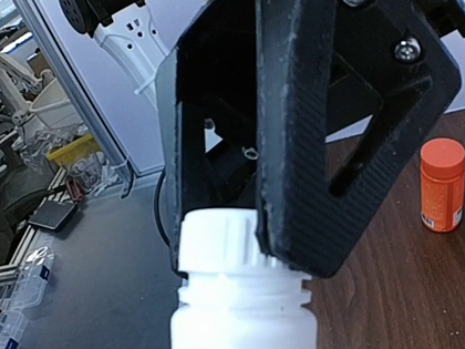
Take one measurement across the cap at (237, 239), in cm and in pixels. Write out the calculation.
Real size ≈ 1.2 cm
Edge pixels: (237, 272), (238, 209)
Size in the image = √((238 - 237)² + (272 - 209)²) = 63 px
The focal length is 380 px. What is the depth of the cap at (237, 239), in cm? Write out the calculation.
Distance from the camera = focal length × real size / size in the image = 380 × 1.2 / 63 = 7.2 cm
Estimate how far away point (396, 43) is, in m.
0.086
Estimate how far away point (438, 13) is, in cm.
10.1
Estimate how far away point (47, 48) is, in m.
0.573
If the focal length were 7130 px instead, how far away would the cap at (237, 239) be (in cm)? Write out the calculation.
Distance from the camera = focal length × real size / size in the image = 7130 × 1.2 / 63 = 135.8 cm
